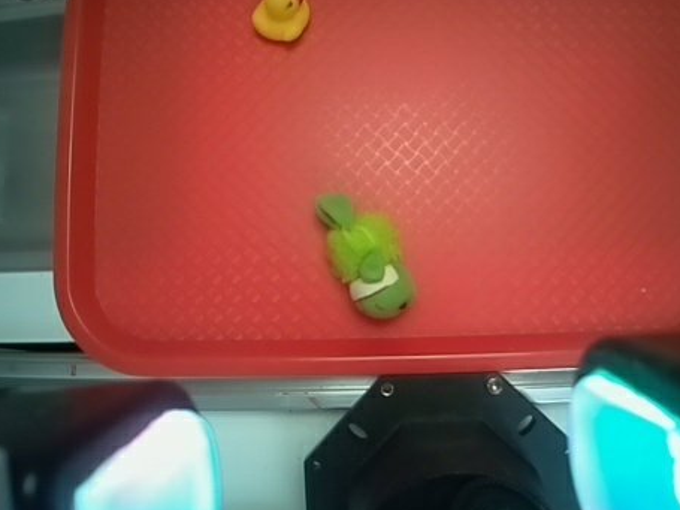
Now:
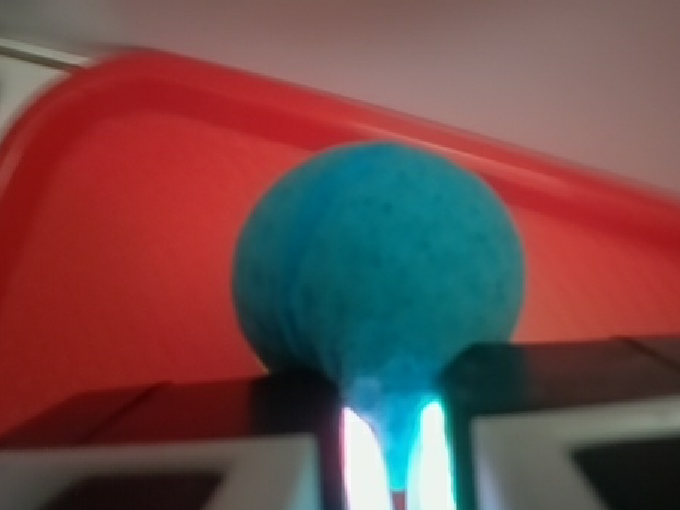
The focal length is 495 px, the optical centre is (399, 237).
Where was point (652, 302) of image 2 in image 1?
out of view
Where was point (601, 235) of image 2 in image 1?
out of view
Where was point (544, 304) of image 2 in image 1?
out of view
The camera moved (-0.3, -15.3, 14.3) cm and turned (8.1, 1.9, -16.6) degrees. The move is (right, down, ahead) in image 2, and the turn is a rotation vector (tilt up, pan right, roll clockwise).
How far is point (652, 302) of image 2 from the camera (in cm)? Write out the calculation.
In image 1: out of view, so can't triangulate
Depth by eye ≈ 19.8 cm
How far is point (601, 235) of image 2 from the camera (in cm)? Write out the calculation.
In image 1: out of view, so can't triangulate
Depth by eye ≈ 20.1 cm
